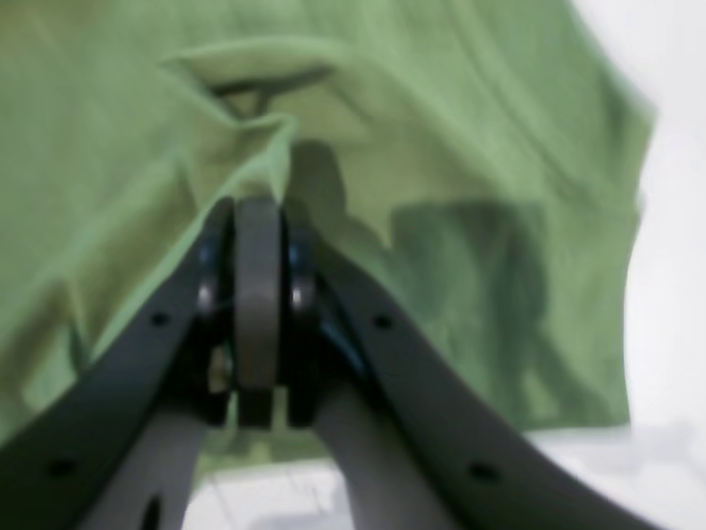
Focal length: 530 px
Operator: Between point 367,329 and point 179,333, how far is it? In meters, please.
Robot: 0.03
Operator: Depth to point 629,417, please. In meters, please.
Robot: 0.19
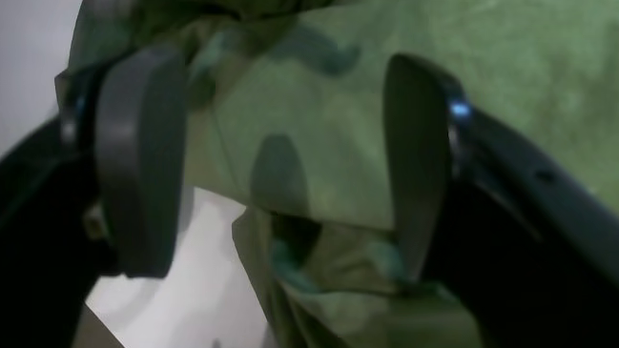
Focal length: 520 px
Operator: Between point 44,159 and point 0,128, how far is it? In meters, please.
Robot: 0.34
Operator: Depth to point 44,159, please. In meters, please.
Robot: 0.08
